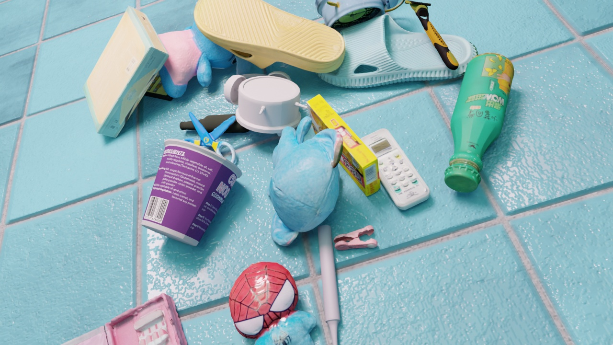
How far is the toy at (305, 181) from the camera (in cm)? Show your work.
Endpoints: (304, 117), (290, 243)
Real size ~ 17.8 cm
Apparent size = sqrt((304 - 290)**2 + (243 - 117)**2) = 127 px
Focal length ~ 440 px
Depth = focal length * real size / apparent size = 440 * 17.8 / 127 = 61.7 cm
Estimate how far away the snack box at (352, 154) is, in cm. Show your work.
Endpoints: (307, 100), (380, 188)
Real size ~ 16.4 cm
Apparent size = sqrt((380 - 307)**2 + (188 - 100)**2) = 114 px
Depth = focal length * real size / apparent size = 440 * 16.4 / 114 = 63.3 cm
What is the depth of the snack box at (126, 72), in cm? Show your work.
Endpoints: (153, 27), (96, 129)
Real size ~ 21.2 cm
Apparent size = sqrt((153 - 96)**2 + (129 - 27)**2) = 117 px
Depth = focal length * real size / apparent size = 440 * 21.2 / 117 = 79.7 cm
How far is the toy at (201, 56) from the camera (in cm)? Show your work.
Endpoints: (159, 76), (234, 55)
Real size ~ 14.4 cm
Apparent size = sqrt((234 - 159)**2 + (76 - 55)**2) = 78 px
Depth = focal length * real size / apparent size = 440 * 14.4 / 78 = 81.2 cm
